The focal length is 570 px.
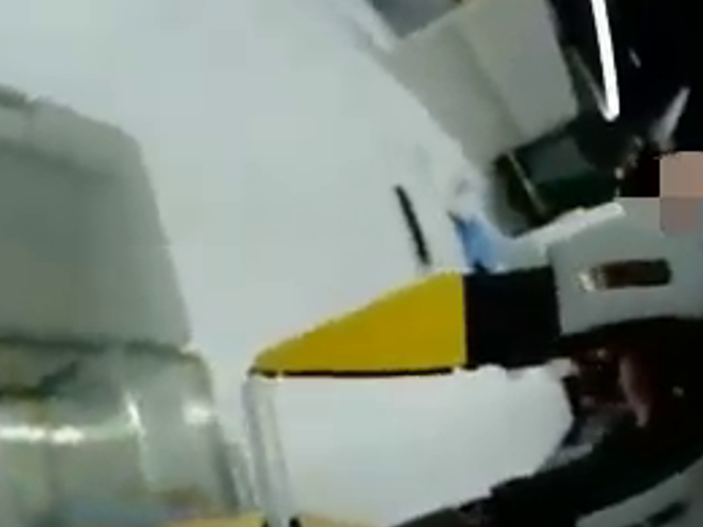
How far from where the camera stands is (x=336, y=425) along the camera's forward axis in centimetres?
40.2

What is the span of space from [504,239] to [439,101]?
16.78 inches

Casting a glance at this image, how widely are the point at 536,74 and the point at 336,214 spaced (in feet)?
3.452

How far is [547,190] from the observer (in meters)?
2.124

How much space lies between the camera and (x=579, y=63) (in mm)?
4642

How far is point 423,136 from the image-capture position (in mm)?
1159

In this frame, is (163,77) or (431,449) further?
(431,449)

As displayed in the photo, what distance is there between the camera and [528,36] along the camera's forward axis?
1.211 metres

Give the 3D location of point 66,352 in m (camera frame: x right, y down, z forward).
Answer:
(-0.100, 0.032, 0.183)

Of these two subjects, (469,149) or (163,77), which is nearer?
(163,77)

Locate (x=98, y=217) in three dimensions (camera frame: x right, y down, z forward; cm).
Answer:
(-12.0, -2.2, 25.5)

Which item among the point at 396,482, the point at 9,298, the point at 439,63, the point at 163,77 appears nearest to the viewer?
the point at 9,298

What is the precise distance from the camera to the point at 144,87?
35.7 cm

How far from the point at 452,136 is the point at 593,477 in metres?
1.476

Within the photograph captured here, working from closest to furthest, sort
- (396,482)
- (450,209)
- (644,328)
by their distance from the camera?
1. (644,328)
2. (396,482)
3. (450,209)

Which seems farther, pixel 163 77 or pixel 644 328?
pixel 163 77

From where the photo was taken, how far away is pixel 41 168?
23.5cm

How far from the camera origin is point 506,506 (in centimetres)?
12.5

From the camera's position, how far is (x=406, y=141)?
0.995 metres

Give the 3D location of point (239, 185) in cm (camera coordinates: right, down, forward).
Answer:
(-8.2, -5.8, 41.6)

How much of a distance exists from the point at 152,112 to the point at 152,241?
0.446 feet

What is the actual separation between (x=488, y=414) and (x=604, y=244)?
2.271ft

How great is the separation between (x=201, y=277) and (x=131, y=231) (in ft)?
0.260
